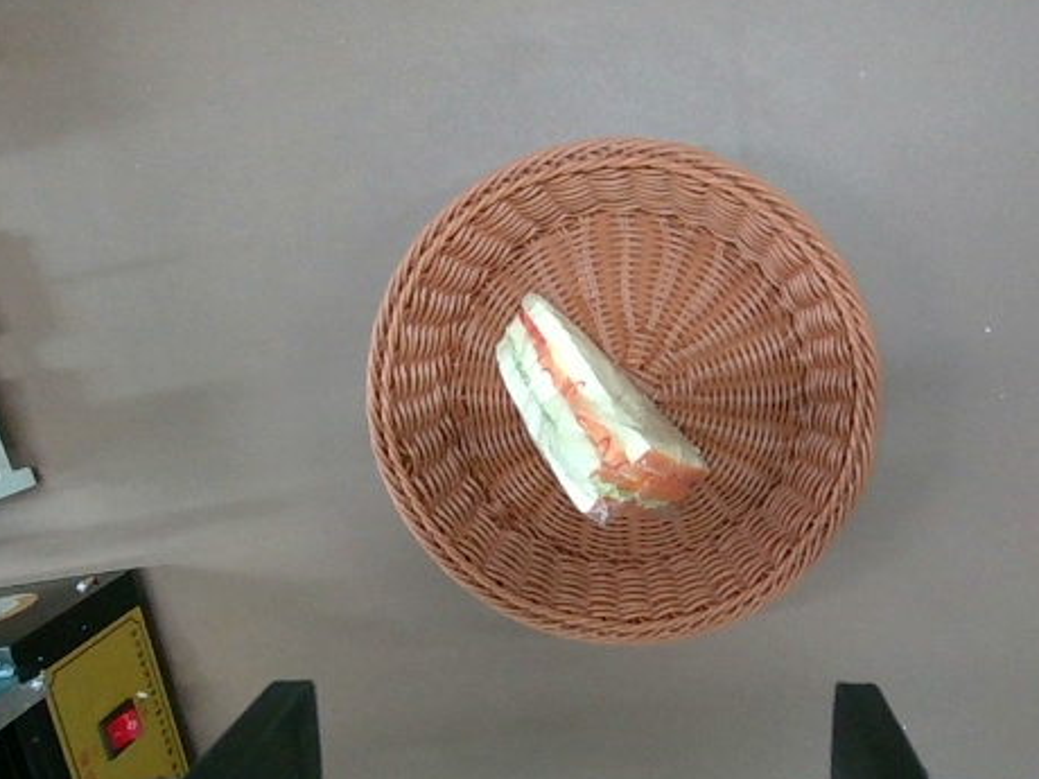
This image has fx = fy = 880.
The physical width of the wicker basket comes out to 292 millimetres.
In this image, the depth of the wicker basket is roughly 523 millimetres.
